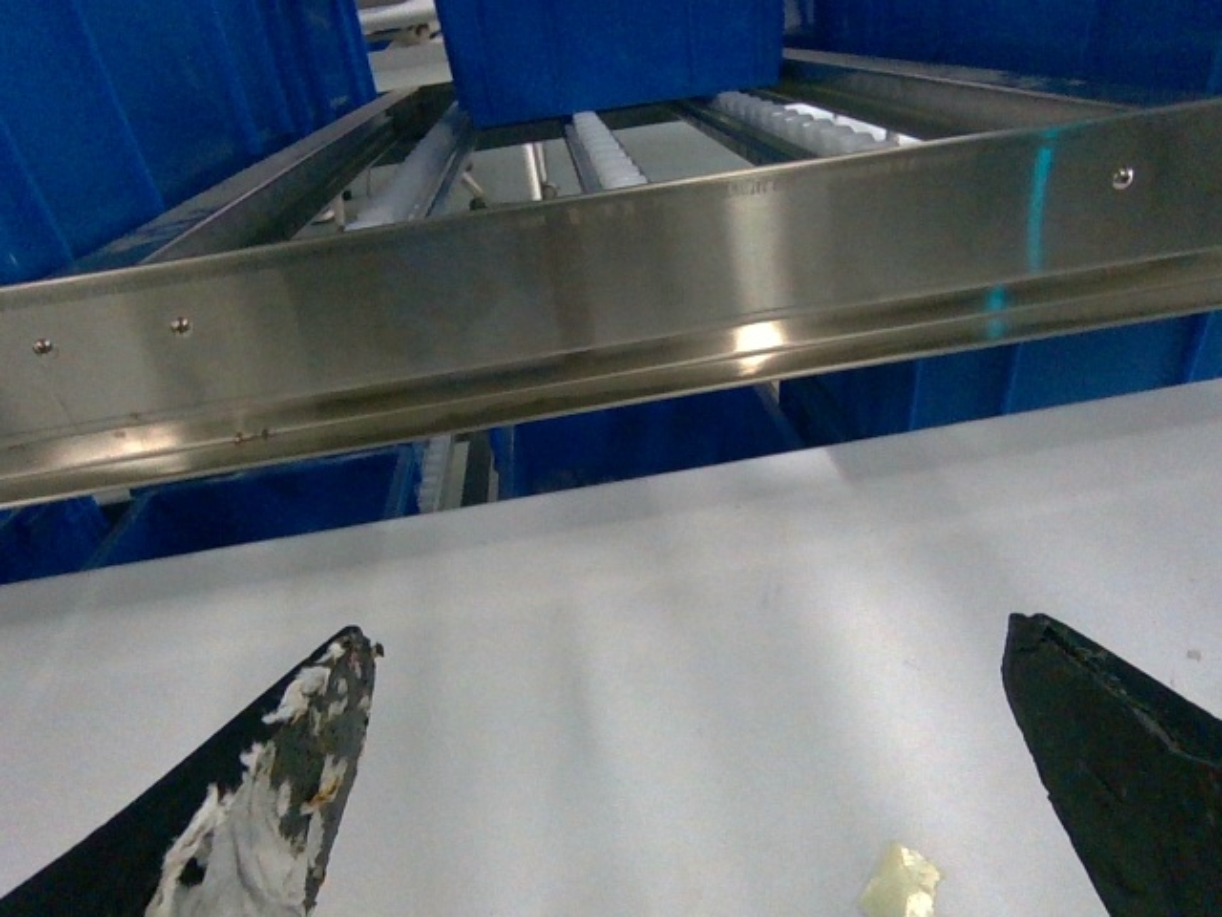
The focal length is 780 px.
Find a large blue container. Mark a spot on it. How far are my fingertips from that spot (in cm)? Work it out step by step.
Where the fingertips would meet: at (696, 647), depth: about 10.0 cm
Large blue container: at (531, 58), depth: about 73.8 cm
Ahead = object depth - fingertip depth = 73.8 - 10.0 = 63.8 cm
Right of the fingertips: about -10.2 cm
Down from the fingertips: about -42.0 cm
Straight-line distance = sqrt(ahead^2 + right^2 + down^2) = sqrt(63.8^2 + (-10.2)^2 + (-42.0)^2) = 77.1 cm
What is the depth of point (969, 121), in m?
0.47
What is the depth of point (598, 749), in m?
0.32
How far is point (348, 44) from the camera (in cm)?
91.8
